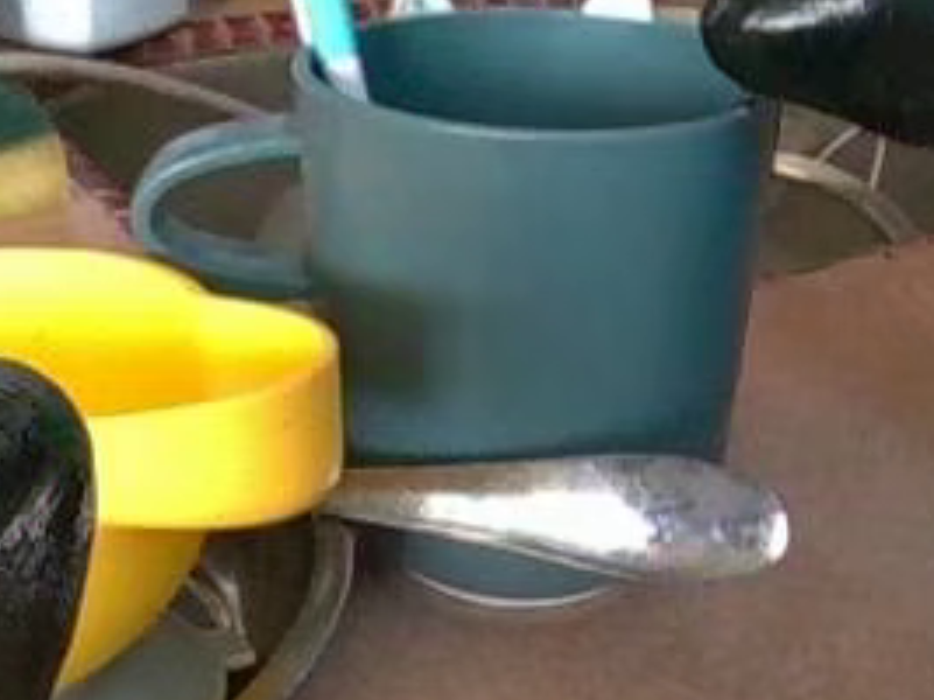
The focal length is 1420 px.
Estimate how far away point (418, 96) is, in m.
0.272
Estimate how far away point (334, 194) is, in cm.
23.2
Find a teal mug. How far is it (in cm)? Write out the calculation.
Position in the image: (529, 257)
Opposite edges: (141, 236), (753, 236)
Apparent span = 753 - 141 = 612 px
Actual span ≈ 10.3 cm
Depth = focal length × actual span / apparent span = 1420 × 10.3 / 612 = 23.9 cm
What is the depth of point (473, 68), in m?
0.275
